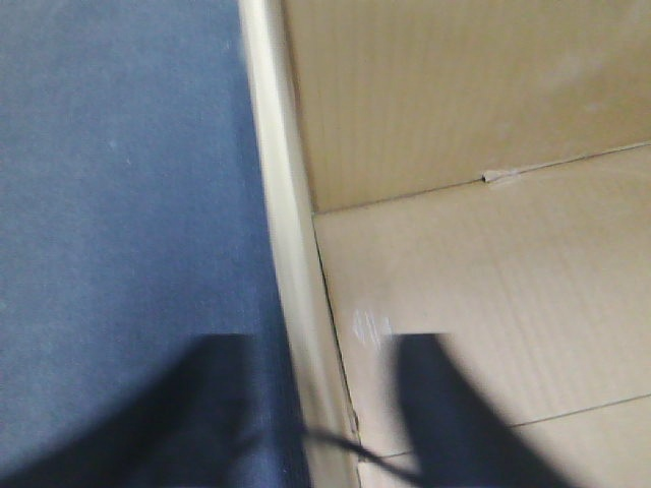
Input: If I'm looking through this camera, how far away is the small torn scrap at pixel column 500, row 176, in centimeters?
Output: approx. 32.8cm
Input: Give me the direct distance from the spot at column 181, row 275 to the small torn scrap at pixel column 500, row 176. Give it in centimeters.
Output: approx. 21.6cm
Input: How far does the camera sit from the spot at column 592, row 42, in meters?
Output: approx. 0.178m
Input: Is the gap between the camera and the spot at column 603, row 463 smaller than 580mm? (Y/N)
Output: Y
